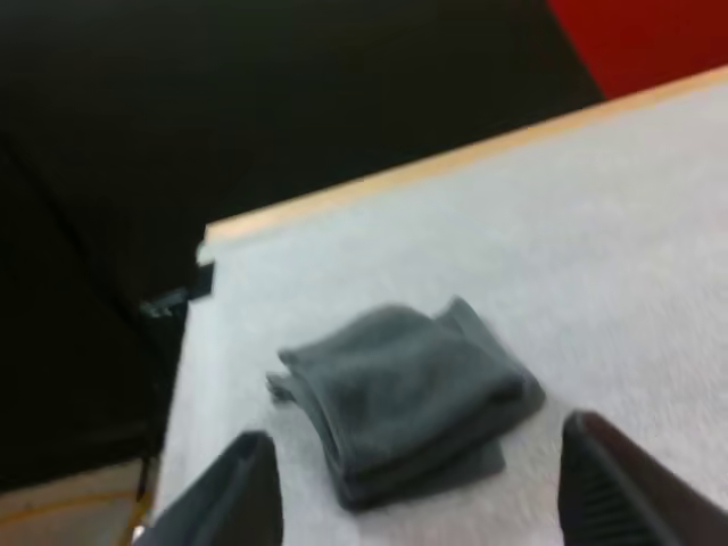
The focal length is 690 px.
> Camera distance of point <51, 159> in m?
Point <51, 159> sits about 1.035 m away.
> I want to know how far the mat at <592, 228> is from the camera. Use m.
Roughly 0.631 m from the viewpoint.
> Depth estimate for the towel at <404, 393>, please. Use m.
I'd estimate 0.485 m.
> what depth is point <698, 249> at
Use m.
It's about 0.569 m away.
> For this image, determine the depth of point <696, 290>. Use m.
Somewhere near 0.535 m.
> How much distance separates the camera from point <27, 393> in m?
About 1.332 m from the camera.
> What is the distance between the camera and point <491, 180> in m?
Point <491, 180> sits about 0.742 m away.
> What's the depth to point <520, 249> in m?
Maybe 0.638 m.
